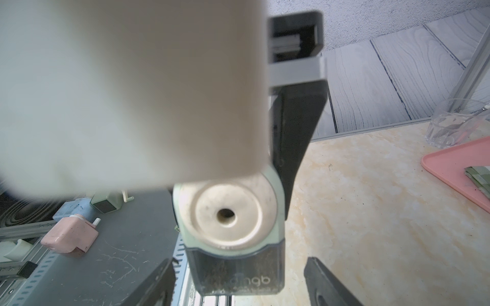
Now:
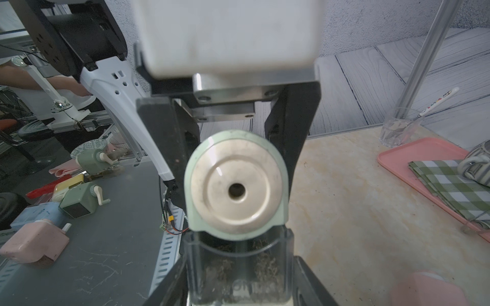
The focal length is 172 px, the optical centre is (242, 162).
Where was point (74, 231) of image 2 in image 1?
[102, 226]
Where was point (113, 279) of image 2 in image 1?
[132, 276]
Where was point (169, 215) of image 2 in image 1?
hidden
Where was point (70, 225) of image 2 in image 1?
[99, 220]
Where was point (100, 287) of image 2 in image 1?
[120, 281]
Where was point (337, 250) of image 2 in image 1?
[364, 271]
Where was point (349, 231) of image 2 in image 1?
[381, 249]
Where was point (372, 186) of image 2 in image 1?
[413, 196]
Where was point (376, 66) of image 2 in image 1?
[424, 49]
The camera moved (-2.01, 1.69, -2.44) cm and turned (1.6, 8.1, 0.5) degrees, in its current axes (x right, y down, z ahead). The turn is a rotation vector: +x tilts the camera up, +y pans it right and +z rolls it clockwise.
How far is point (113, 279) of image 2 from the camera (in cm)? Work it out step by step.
Same point in image 1: (132, 276)
Lens distortion: small, but non-square pixels can throw off triangulation
Depth ~ 34.4 cm
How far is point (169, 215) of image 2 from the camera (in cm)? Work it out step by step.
Same point in image 1: hidden, so can't triangulate
Depth ~ 42.2 cm
